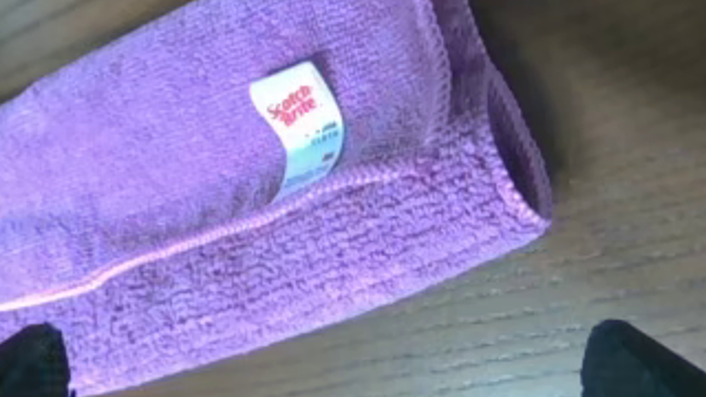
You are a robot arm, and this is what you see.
Is the cloth at <84, 217> positioned right of where the gripper is? Answer in JSON.
=> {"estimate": false}
Locate the cloth at <84, 217> first; is the white tag at <294, 100> on its left or right side in the image? Answer in JSON.
=> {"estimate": "right"}
In screen terms, is the cloth at <84, 217> up or down from the white tag at <294, 100>? Answer in JSON.
=> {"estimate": "down"}
